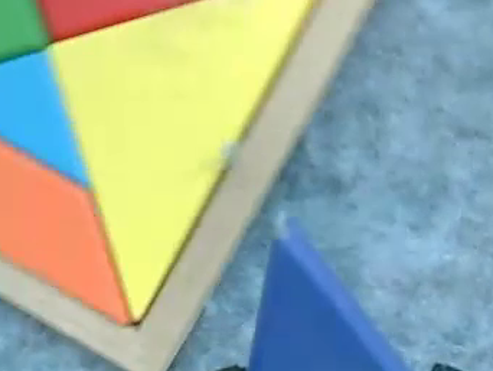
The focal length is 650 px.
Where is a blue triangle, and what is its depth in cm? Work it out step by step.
Pixel: (10, 97)
Endpoints: (4, 139), (48, 62)
Size in the image = √((48 - 4)² + (139 - 62)²) = 89 px
True size ≈ 2.1 cm
Distance from the camera = focal length × true size / size in the image = 650 × 2.1 / 89 = 15.3 cm
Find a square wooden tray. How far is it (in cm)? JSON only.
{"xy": [144, 348], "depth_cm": 16.1}
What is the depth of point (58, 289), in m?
0.160
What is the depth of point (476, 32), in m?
0.155
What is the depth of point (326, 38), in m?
0.148
